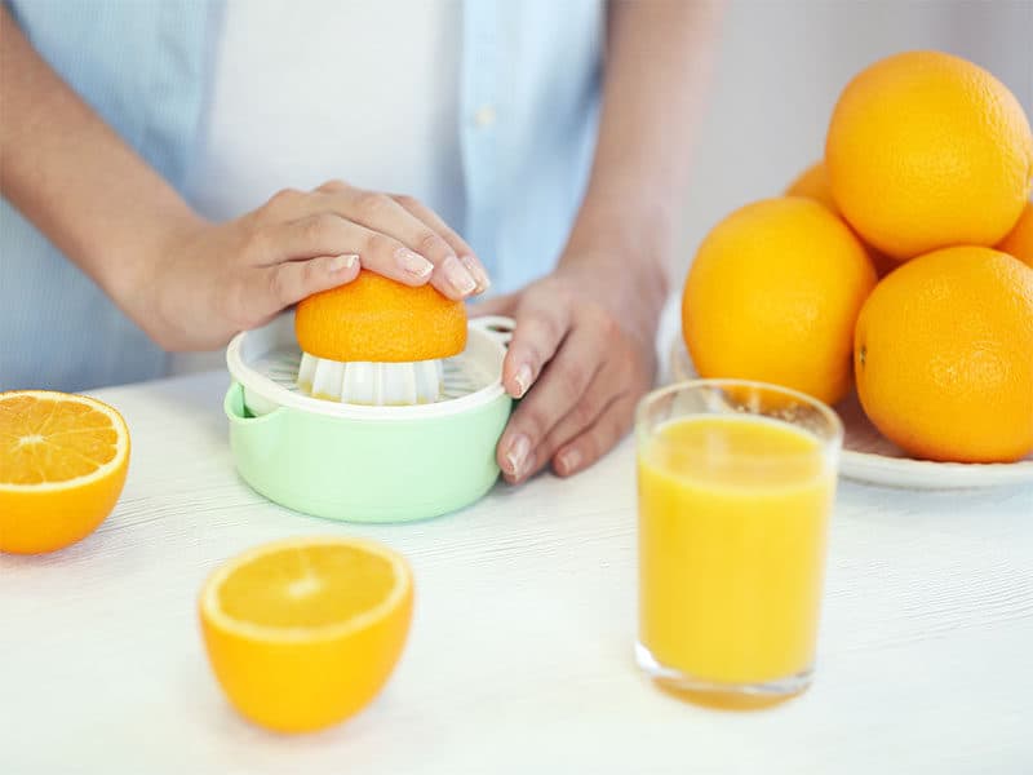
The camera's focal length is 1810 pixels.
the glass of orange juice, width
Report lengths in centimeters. 6.7 cm
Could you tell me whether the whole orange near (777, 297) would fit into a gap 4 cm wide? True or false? false
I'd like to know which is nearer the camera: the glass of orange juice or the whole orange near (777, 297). the glass of orange juice
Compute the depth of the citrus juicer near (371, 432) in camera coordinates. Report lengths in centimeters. 75.4 cm
